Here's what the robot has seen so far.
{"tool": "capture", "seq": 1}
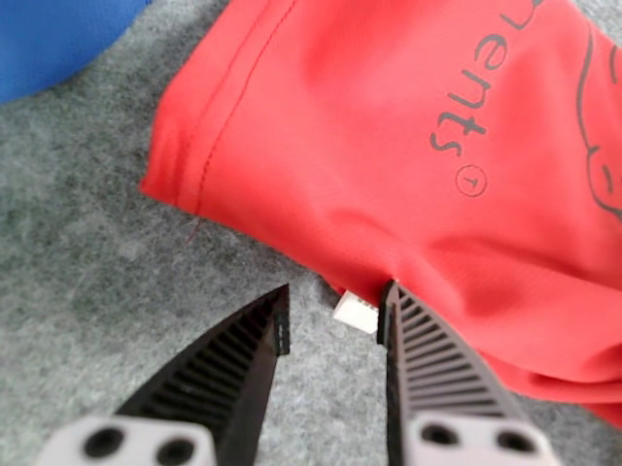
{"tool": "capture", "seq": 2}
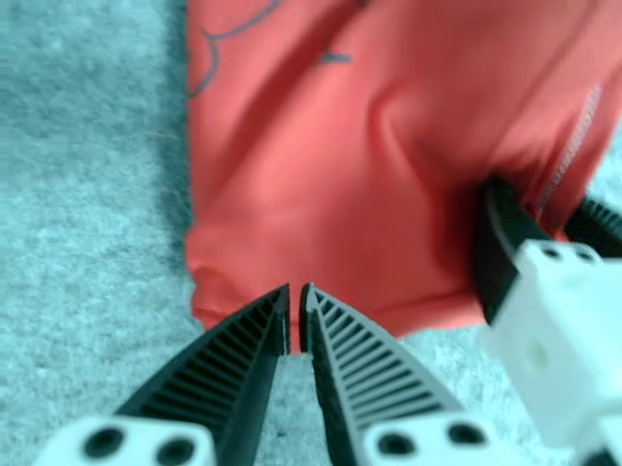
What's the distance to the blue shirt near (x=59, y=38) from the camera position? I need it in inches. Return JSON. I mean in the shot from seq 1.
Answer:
{"value_in": 5.2}
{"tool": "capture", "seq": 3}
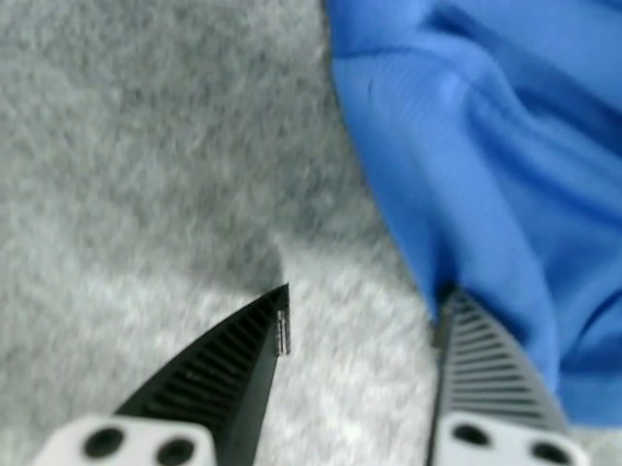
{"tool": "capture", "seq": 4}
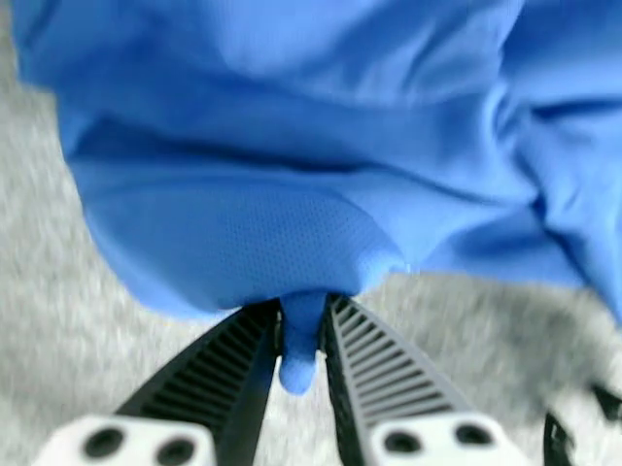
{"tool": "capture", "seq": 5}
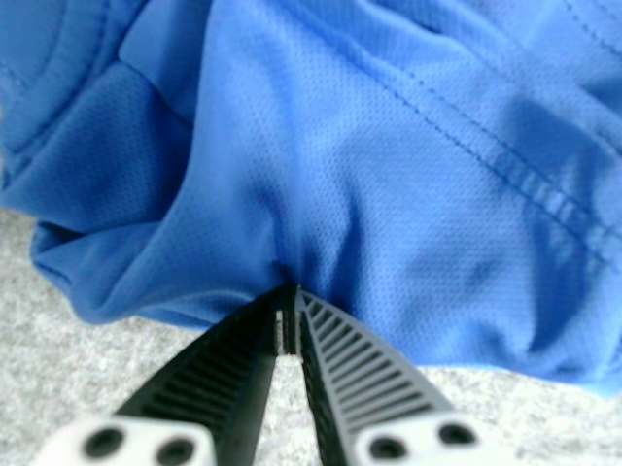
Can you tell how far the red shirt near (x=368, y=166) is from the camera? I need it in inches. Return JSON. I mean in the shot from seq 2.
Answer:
{"value_in": 6.9}
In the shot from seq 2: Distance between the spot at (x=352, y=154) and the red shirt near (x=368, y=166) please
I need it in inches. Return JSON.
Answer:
{"value_in": 0.3}
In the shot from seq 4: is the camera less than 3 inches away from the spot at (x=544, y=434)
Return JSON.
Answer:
{"value": false}
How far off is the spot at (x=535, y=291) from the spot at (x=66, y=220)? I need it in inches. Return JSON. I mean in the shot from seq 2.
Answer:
{"value_in": 6.9}
